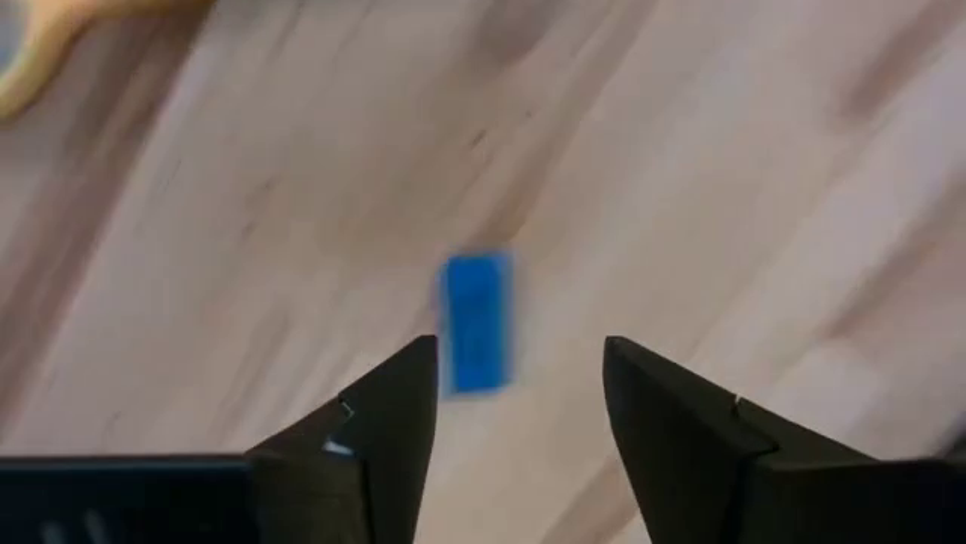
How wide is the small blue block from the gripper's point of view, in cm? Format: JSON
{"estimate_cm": 2.3}
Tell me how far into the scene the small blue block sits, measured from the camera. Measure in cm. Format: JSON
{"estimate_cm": 16.2}
